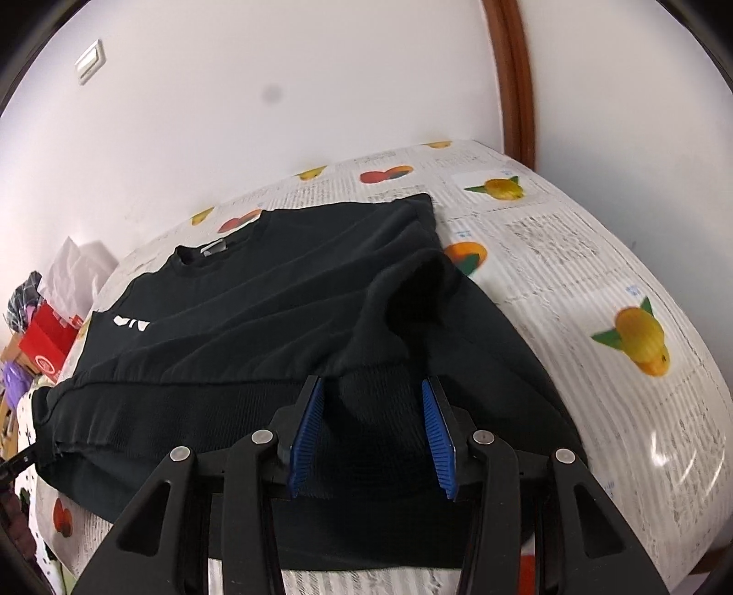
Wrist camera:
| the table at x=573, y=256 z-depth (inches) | 8.2 |
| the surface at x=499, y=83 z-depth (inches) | 14.9 |
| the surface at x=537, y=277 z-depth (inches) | 7.9 |
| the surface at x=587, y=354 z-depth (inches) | 5.9 |
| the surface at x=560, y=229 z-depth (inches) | 9.3 |
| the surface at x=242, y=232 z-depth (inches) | 13.6 |
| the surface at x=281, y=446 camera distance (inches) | 3.0 |
